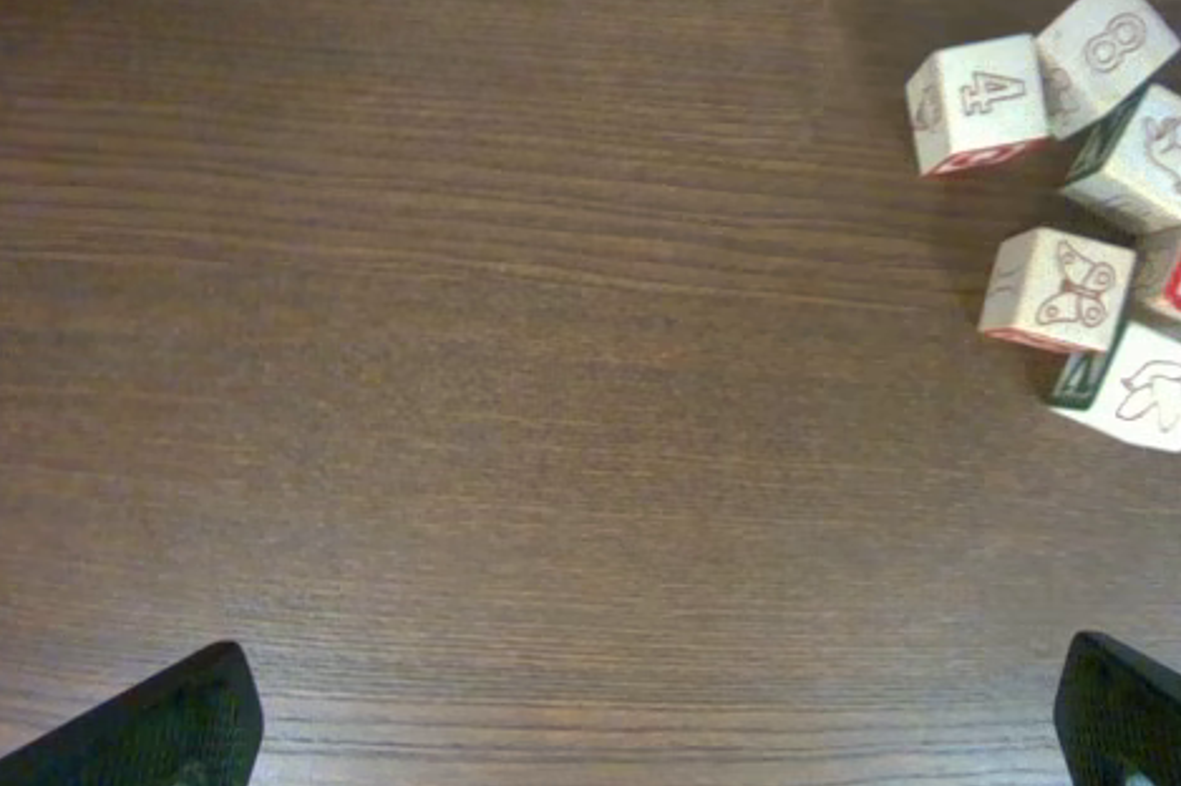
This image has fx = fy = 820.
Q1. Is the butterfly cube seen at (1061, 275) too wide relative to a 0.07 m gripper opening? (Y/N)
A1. N

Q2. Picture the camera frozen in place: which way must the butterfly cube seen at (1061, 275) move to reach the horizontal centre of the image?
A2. Left

